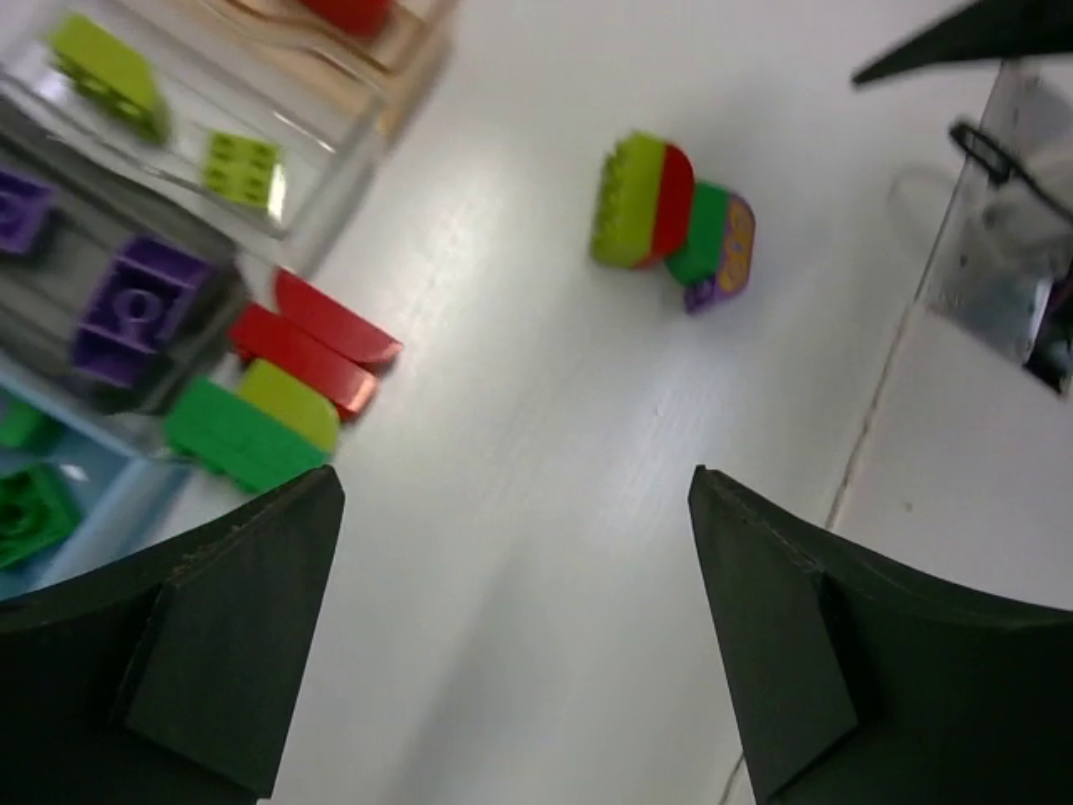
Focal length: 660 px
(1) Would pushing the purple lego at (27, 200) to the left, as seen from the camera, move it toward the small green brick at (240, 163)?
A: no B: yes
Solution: A
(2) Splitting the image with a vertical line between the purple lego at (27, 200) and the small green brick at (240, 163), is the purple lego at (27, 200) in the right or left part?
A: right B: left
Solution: B
